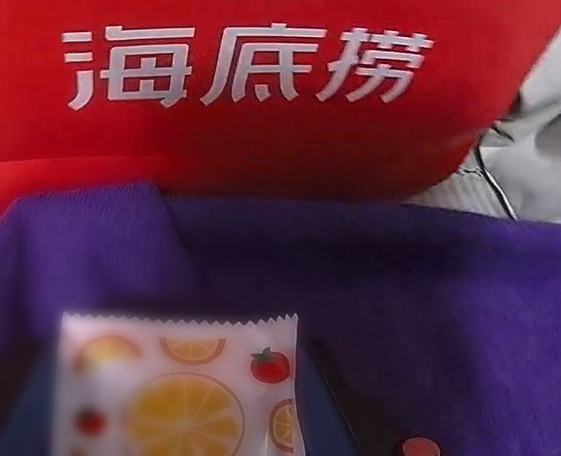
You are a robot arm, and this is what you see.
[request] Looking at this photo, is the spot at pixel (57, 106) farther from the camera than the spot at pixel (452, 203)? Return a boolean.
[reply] false
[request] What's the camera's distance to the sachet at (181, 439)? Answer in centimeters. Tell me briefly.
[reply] Depth: 11.3 centimetres.
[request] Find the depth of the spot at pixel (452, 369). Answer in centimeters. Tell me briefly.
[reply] Maybe 19.8 centimetres.
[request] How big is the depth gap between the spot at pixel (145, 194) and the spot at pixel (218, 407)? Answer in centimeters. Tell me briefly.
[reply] It's 3.3 centimetres deeper.
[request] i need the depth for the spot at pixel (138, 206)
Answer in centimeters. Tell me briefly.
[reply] About 15.1 centimetres from the camera.
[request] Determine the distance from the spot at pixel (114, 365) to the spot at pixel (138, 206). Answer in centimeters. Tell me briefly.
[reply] Looks like 5.0 centimetres.
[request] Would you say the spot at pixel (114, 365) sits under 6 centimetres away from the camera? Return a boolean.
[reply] false
